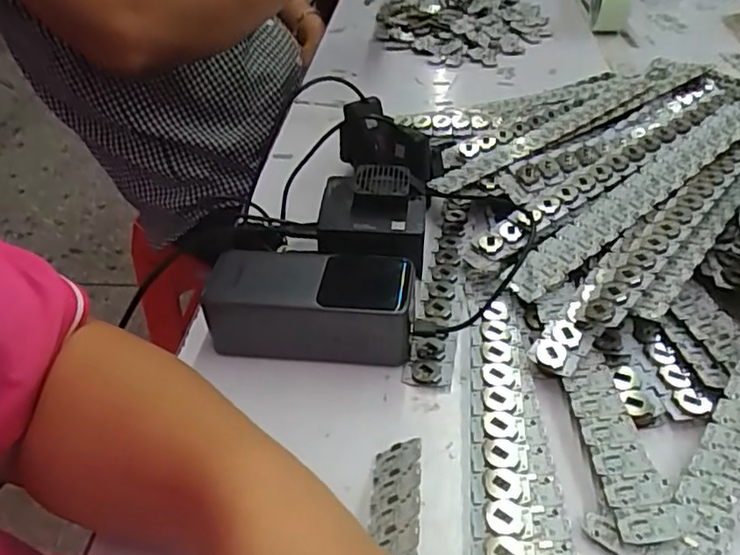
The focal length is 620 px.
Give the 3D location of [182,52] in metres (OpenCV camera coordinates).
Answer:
(-0.183, -0.220, 0.609)

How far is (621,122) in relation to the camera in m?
0.521

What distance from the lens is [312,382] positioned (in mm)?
396

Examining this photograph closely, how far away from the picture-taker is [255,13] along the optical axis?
2.053 feet

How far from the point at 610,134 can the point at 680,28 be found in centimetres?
46.4

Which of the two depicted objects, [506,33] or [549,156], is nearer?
[549,156]

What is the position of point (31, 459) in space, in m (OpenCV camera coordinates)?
(-0.164, 0.088, 0.305)

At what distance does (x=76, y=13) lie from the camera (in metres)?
0.625

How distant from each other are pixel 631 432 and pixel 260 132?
0.640 meters

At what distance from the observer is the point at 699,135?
0.468 metres

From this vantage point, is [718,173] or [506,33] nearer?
[718,173]

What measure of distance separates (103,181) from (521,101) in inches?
69.31

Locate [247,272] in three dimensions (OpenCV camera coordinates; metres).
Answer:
(-0.077, -0.003, 0.392)

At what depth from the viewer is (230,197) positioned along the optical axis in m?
0.833

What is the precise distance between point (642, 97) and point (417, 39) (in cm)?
35.8

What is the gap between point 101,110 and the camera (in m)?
0.779

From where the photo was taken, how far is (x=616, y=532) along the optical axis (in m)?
0.297

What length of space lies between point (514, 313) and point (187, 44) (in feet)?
1.390

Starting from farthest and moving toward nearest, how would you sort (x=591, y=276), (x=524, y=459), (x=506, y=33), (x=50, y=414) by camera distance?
(x=506, y=33) → (x=591, y=276) → (x=524, y=459) → (x=50, y=414)

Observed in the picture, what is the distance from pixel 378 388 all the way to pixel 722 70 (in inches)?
19.52

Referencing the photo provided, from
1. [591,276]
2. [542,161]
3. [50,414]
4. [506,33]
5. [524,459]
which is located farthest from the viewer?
[506,33]

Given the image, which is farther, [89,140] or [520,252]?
[89,140]

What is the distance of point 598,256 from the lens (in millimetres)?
420
